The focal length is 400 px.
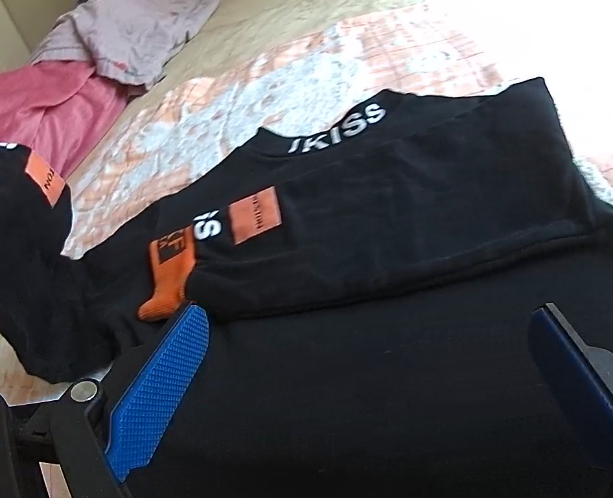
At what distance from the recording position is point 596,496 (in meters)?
0.11

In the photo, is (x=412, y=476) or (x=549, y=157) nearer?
(x=412, y=476)

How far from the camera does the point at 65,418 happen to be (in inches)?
2.63

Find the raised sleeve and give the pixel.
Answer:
[28, 276]

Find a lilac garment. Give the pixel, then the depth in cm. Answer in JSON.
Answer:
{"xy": [138, 24], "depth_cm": 86.4}

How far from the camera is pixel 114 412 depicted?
2.91 inches

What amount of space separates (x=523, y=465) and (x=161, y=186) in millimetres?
430

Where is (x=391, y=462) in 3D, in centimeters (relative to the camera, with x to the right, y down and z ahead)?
(3.3, 9.6, 15.5)

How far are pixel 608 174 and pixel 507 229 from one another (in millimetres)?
92

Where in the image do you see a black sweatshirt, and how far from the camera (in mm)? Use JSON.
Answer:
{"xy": [436, 355], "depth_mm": 190}

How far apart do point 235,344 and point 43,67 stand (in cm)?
83.9

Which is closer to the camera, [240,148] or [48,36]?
[240,148]

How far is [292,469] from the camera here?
171mm

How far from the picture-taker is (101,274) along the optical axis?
1.160 feet

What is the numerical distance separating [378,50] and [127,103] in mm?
598

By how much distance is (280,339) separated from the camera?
23.9 cm

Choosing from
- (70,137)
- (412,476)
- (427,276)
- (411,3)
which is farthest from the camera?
(70,137)

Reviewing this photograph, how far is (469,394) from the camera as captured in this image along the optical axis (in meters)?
0.16

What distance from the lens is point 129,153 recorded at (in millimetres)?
538

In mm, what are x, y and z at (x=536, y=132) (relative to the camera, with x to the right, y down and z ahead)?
(161, -80, 238)
